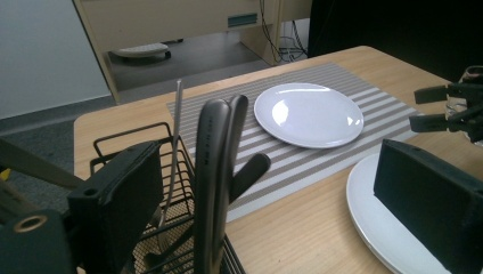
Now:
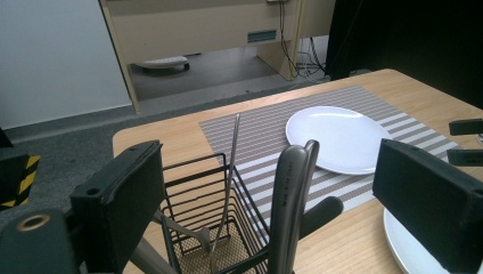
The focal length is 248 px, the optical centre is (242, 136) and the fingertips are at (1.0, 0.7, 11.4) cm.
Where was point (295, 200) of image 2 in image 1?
[219, 159]
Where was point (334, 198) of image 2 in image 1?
[262, 155]
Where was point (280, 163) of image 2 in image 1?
[201, 119]
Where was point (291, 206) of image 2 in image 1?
[214, 165]
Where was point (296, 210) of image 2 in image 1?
[222, 170]
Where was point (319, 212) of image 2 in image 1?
[247, 172]
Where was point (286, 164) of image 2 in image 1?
[206, 119]
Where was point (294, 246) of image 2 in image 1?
[224, 209]
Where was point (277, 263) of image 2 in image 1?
[204, 226]
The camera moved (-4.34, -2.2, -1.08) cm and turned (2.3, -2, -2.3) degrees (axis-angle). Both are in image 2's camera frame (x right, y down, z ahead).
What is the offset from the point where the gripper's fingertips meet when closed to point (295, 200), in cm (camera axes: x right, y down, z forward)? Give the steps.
Same point in image 1: (219, 159)
Lens distortion: small
Corrected for the turn = (219, 159) rotated by (-2.3, 2, 2.3) degrees = (227, 168)
Disparity in x = 227 - 295 = -68 px
Pixels from centre = 227 - 242 = -15 px
Depth = (focal length · move right - pixels from centre · move ahead) / disparity = (248 · (-4.34) - (-15) · (-1.08)) / (-68) = (-1076.32 - 16.2) / (-68) = -1092.52 / (-68) = 16.1 cm
Right of the camera = (x - centre x) · depth / focal length = (295 - 242) · 16.1 / 248 = 3.4 cm
Down from the camera = (y - centre y) · depth / focal length = (200 - 136) · 16.1 / 248 = 4.2 cm
Offset = (right, down, depth) - fingertips = (3.4, 4.2, 16.1) - (1.0, 0.7, 11.4) = (2.4, 3.5, 4.7) cm
If I closed now, would that point be between the fingertips? no
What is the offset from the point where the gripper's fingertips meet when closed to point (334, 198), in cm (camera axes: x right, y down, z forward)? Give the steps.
Same point in image 1: (262, 155)
Lens distortion: small
Corrected for the turn = (262, 155) rotated by (-2.3, 2, 2.3) degrees = (270, 166)
Disparity in x = 270 - 334 = -64 px
Pixels from centre = 270 - 242 = 28 px
Depth = (focal length · move right - pixels from centre · move ahead) / disparity = (248 · (-4.34) - 28 · (-1.08)) / (-64) = (-1076.32 - (-30.24)) / (-64) = -1046.08 / (-64) = 16.3 cm
Right of the camera = (x - centre x) · depth / focal length = (334 - 242) · 16.3 / 248 = 6.0 cm
Down from the camera = (y - centre y) · depth / focal length = (198 - 136) · 16.3 / 248 = 4.1 cm
Offset = (right, down, depth) - fingertips = (6.0, 4.1, 16.3) - (1.0, 0.7, 11.4) = (5.0, 3.4, 4.9) cm
If I closed now, would that point be between the fingertips? no
